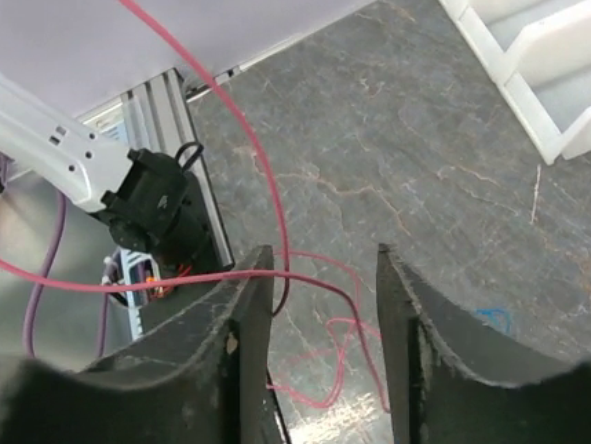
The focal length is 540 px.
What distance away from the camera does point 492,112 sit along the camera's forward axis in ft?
1.897

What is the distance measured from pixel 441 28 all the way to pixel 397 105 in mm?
131

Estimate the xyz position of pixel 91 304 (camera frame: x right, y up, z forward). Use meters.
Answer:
(-0.234, -0.094, 0.641)

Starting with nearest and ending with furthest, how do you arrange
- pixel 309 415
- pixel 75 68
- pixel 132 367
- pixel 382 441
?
pixel 132 367 → pixel 382 441 → pixel 309 415 → pixel 75 68

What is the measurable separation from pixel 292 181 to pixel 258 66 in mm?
213

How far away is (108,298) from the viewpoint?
0.631m

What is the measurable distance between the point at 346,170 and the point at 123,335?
30.4cm

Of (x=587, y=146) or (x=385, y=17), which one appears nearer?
(x=587, y=146)

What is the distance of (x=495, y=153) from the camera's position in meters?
0.554

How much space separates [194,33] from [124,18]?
0.098 meters

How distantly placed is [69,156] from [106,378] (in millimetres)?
443

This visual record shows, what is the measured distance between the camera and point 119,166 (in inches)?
19.62

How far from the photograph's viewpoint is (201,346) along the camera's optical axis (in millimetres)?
84

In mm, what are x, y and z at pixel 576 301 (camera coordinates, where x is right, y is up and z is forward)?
(246, -69, 457)

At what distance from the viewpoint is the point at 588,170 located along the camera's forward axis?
508 millimetres

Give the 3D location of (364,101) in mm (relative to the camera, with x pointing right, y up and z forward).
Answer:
(85, 148, 651)

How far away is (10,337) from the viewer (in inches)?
25.92

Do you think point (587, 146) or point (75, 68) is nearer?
point (587, 146)

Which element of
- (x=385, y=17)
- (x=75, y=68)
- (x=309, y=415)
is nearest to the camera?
(x=309, y=415)

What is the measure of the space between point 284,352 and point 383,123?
0.927 ft

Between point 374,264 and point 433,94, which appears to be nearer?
point 374,264

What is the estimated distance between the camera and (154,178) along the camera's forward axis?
517mm

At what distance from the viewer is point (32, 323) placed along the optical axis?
65.4cm
